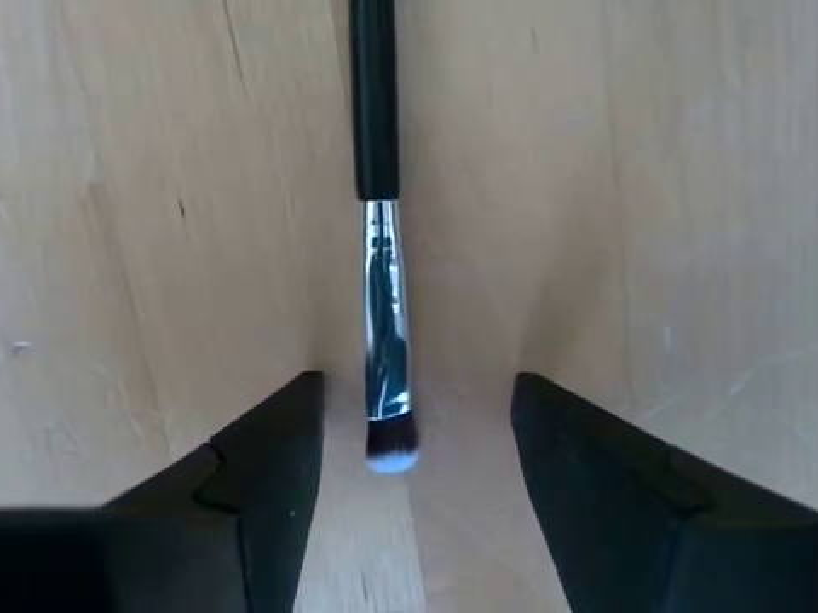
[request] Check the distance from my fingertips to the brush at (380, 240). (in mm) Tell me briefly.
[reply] Straight-line range from the fingertips to the brush at (380, 240): 35 mm.
